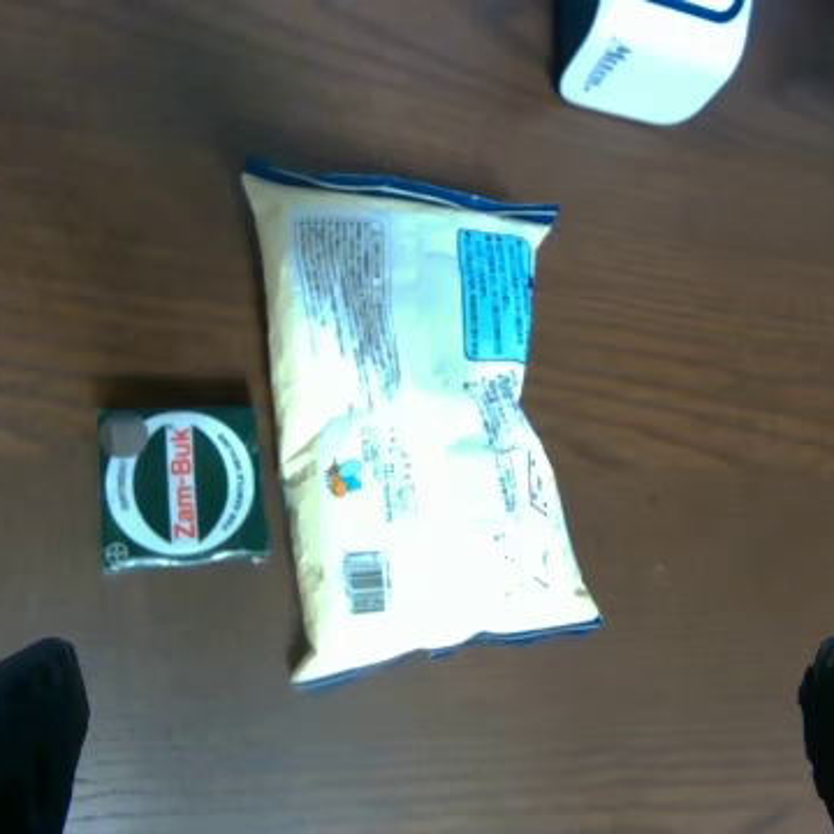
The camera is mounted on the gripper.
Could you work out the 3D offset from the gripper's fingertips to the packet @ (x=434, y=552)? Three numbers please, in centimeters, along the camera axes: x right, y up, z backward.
(0.0, -2.0, -20.8)
